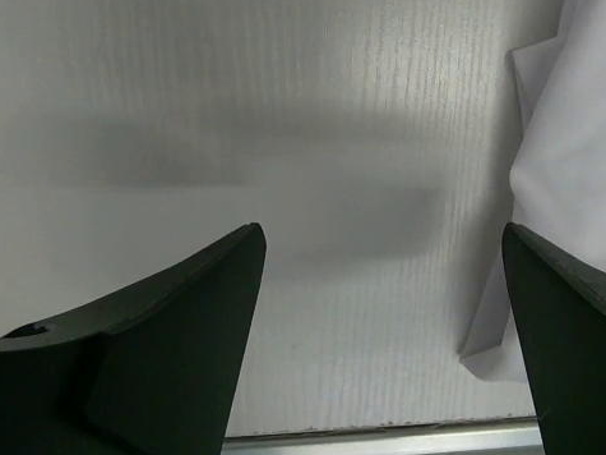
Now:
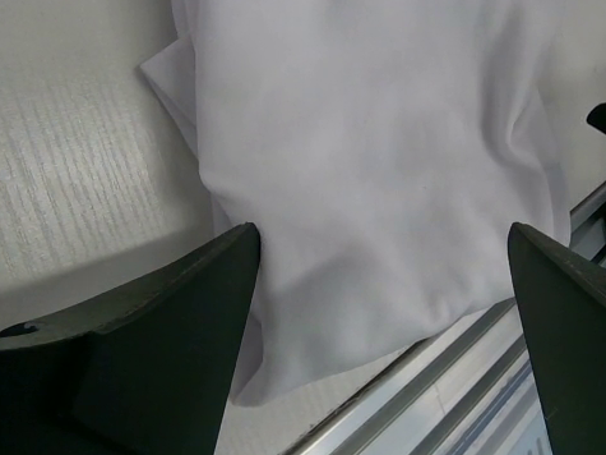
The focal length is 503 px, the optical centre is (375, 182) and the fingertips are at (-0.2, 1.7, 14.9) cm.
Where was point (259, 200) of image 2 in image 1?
[557, 217]
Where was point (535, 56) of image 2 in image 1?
out of view
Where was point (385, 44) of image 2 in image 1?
out of view
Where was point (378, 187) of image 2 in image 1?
out of view
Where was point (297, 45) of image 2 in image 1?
out of view
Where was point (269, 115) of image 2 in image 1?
out of view
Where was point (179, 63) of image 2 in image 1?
[545, 61]
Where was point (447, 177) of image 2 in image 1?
out of view
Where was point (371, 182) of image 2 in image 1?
out of view
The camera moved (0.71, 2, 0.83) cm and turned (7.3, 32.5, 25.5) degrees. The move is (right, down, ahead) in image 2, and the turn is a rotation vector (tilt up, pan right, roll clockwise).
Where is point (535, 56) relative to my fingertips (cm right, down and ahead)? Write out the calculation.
In image 1: out of view, so can't triangulate
Estimated depth: about 23.6 cm
Right of the camera = (x - centre x) * depth / focal length = (535 - 375) * 23.6 / 503 = 7.5 cm
Down from the camera = (y - centre y) * depth / focal length = (56 - 182) * 23.6 / 503 = -5.9 cm
From the fingertips = (right, down, depth) - fingertips = (7.5, -5.9, 23.6) - (-0.2, 1.7, 14.9) = (7.7, -7.6, 8.7) cm
Between the fingers? no
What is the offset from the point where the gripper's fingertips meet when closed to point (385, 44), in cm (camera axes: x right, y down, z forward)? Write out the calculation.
In image 1: out of view, so can't triangulate
Estimated depth: about 20.9 cm
Right of the camera = (x - centre x) * depth / focal length = (385 - 375) * 20.9 / 503 = 0.4 cm
Down from the camera = (y - centre y) * depth / focal length = (44 - 182) * 20.9 / 503 = -5.7 cm
From the fingertips = (right, down, depth) - fingertips = (0.4, -5.7, 20.9) - (-0.2, 1.7, 14.9) = (0.6, -7.4, 6.0) cm
Between the fingers? no
